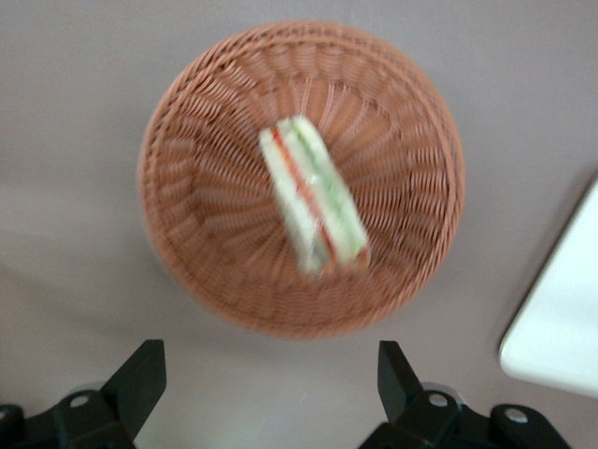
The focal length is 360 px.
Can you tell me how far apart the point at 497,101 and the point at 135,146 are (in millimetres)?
358

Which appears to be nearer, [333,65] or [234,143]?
[333,65]

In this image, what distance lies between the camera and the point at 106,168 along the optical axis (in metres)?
0.38

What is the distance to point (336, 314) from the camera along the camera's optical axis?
1.278 ft

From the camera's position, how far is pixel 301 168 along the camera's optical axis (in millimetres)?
299

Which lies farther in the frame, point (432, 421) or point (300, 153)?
point (300, 153)

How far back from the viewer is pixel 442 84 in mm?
338

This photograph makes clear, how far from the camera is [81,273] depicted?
424 mm

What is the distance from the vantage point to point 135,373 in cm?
12.1

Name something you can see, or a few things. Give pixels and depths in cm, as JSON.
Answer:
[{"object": "sandwich", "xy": [313, 200], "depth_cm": 28.3}, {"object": "round reddish-brown basket", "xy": [188, 187], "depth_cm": 36.6}, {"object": "cream tray", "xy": [561, 327], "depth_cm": 42.6}]

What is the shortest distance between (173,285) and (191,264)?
0.07 m

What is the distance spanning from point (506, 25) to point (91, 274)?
1.639ft

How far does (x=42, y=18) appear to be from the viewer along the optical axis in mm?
328

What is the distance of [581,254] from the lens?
0.39 meters

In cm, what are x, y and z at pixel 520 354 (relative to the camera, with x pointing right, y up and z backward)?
(26.9, -15.3, -44.1)

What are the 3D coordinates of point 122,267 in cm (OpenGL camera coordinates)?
(-20.7, -4.4, -41.9)

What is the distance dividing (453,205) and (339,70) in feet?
0.52

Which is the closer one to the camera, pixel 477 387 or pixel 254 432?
pixel 477 387
